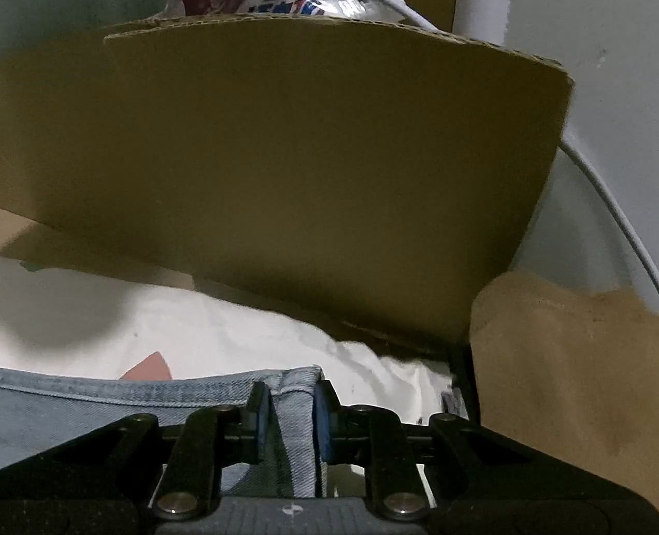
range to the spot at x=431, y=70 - 13 cm
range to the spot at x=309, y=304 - 26 cm
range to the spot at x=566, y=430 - 9 cm
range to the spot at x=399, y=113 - 15 cm
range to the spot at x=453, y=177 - 16 cm
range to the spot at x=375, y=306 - 24 cm
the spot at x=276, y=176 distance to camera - 20 cm
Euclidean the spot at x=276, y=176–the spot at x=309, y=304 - 10 cm
